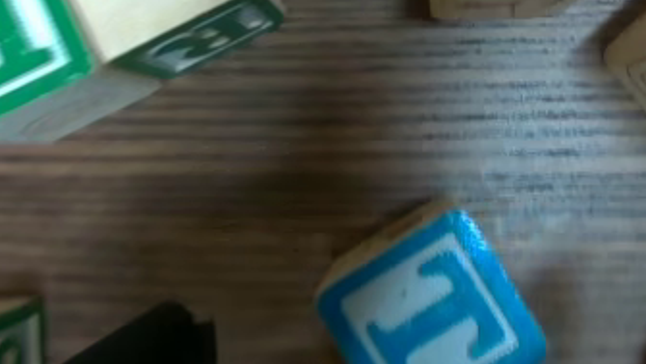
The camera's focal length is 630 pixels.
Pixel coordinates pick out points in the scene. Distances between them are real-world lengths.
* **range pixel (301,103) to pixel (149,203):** 39 mm
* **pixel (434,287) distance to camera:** 104 mm
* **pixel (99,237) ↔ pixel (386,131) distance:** 66 mm
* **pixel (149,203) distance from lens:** 144 mm
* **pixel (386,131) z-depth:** 136 mm
